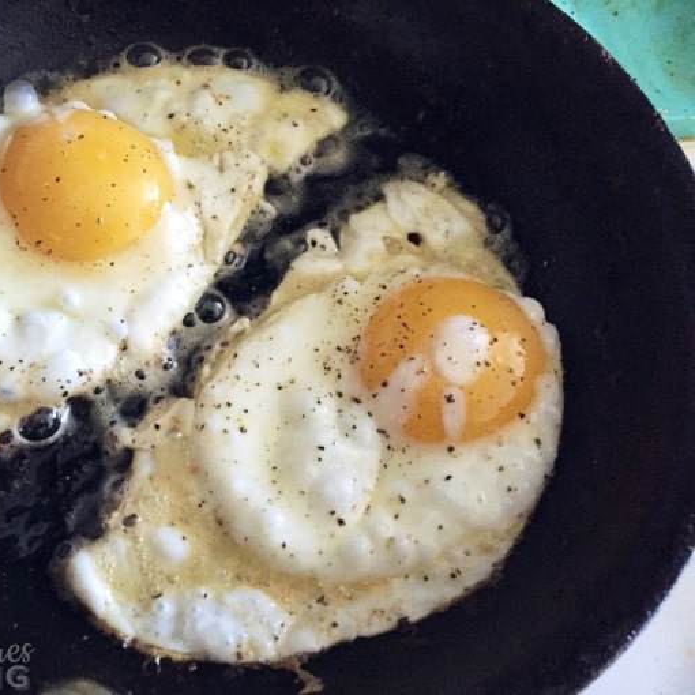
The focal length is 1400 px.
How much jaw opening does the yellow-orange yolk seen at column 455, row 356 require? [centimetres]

4.1

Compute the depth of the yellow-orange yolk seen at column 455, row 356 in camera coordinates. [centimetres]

31.3

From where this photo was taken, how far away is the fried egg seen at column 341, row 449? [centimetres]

31.2

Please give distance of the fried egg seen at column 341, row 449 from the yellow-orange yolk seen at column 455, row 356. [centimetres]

3.3

